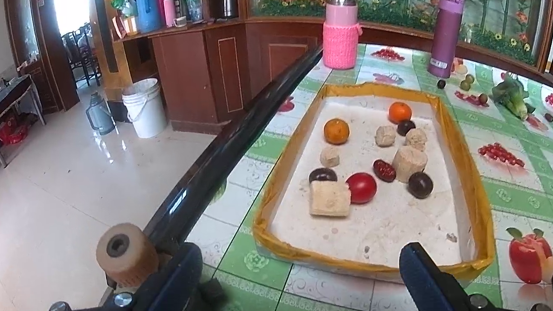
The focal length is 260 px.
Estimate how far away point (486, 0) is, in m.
0.93
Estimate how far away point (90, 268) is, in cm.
89.5
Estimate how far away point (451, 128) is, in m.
0.29
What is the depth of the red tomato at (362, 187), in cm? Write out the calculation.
Actual span ~ 3.0 cm
Edges: (358, 172), (366, 203)
Span in pixels = sqrt((366 - 358)**2 + (203 - 172)**2) = 32 px
Depth = focal length * actual span / span in pixels = 260 * 3.0 / 32 = 24.4 cm
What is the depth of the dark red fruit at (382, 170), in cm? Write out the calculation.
Actual span ~ 2.9 cm
Edges: (372, 165), (396, 177)
Span in pixels = sqrt((396 - 372)**2 + (177 - 165)**2) = 27 px
Depth = focal length * actual span / span in pixels = 260 * 2.9 / 27 = 27.9 cm
